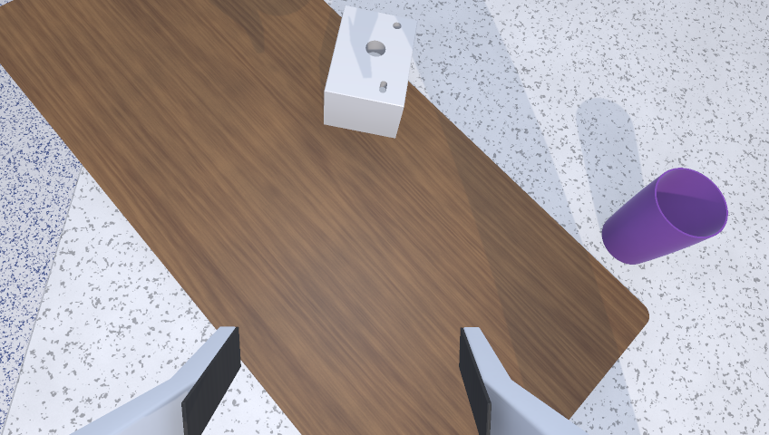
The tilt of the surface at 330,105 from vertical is 0 deg.
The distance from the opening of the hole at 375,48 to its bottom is 1.2 centimeters.
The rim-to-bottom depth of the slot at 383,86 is 0.7 centimeters.
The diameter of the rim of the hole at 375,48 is 1.4 centimeters.
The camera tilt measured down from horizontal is 67 deg.
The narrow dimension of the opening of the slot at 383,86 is 0.5 centimeters.
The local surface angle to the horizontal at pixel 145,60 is 0 deg.
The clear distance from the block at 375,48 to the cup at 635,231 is 16.6 centimeters.
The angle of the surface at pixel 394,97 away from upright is 90 deg.
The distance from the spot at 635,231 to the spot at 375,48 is 22.0 centimeters.
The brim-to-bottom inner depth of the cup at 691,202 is 6.6 centimeters.
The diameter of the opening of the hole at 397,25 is 0.6 centimeters.
